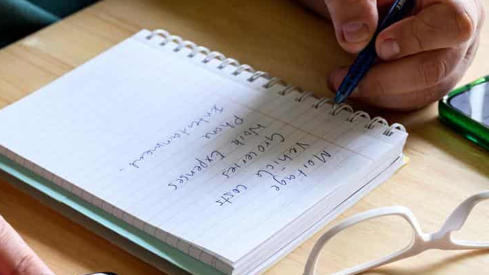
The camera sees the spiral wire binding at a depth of 74.9 centimeters.
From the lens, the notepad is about 68.2 centimeters away.
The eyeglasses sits 62.8 centimeters from the camera.
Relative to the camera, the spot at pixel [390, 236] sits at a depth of 64.3 centimeters.
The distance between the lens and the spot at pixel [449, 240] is 62.8 centimeters.
